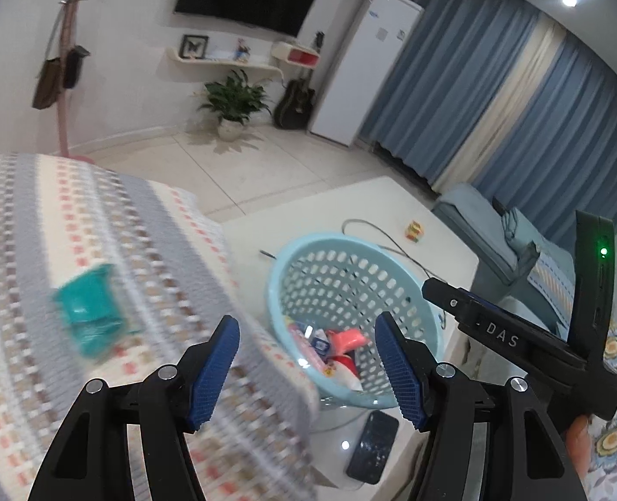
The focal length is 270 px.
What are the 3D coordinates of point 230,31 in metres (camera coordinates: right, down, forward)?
(-0.534, -1.514, 1.321)

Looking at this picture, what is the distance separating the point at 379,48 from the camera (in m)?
1.816

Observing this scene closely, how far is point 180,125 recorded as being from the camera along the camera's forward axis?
163.6cm

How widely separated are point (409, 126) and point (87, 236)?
272.7cm

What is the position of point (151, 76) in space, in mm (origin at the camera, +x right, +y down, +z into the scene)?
(-980, -1090, 1188)

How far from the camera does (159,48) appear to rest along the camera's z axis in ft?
3.551

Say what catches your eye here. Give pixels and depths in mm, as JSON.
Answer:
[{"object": "pink packet", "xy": [347, 338], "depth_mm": 479}, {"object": "patterned cloth", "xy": [104, 234], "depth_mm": 160}, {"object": "dark phone", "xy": [373, 444], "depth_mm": 423}]

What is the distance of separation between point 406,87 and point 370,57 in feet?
1.735

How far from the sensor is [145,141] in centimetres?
146.8

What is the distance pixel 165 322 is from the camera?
0.480 ft

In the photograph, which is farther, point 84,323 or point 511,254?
point 511,254

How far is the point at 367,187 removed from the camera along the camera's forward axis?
1.173 meters

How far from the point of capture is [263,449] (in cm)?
12.1

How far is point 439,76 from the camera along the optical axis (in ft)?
6.329

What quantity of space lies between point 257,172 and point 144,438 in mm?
1746

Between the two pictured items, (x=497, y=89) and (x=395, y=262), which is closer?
(x=395, y=262)

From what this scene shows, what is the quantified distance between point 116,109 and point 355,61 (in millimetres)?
1954

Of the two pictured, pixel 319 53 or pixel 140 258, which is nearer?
pixel 140 258
